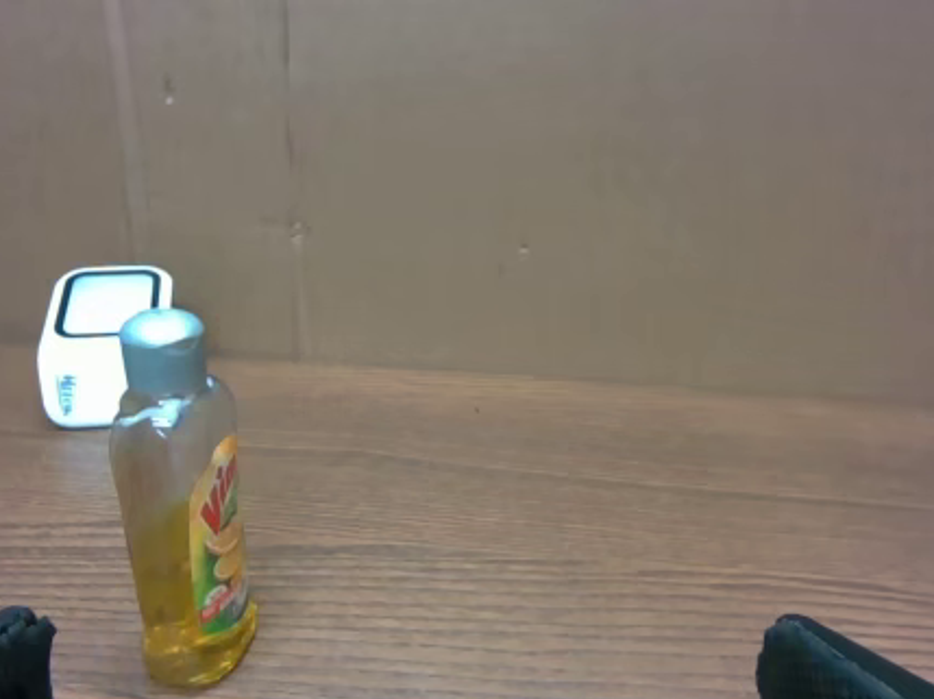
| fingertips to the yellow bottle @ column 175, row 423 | 20.1 cm |
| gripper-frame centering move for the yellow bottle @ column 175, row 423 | 9.6 cm to the left and 5.3 cm down |
